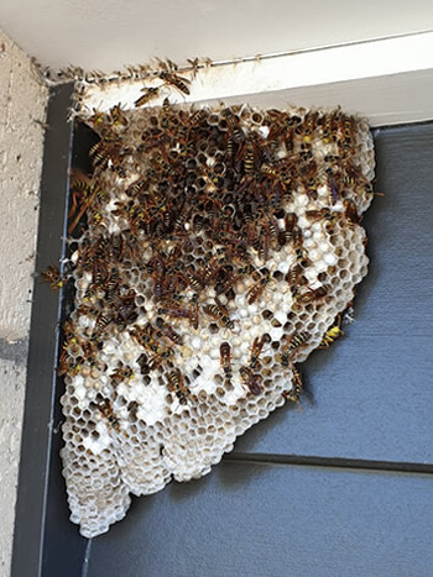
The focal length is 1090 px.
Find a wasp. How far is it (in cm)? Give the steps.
Pixel: (295, 388)
Opposite edges: (293, 365), (300, 410)
Span in the image = sqrt((300 - 293)**2 + (410 - 365)**2) = 46 px
Physical span ~ 1.7 cm
Distance from the camera = focal length * physical span / span in the image = 1090 * 1.7 / 46 = 40.3 cm
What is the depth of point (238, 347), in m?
0.40
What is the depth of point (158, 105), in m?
0.42
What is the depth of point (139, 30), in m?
0.39
